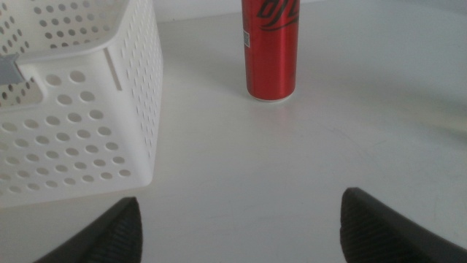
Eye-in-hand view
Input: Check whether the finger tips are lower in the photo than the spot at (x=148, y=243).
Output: no
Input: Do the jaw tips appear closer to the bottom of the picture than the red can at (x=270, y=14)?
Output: yes
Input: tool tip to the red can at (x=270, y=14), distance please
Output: 22.1 cm
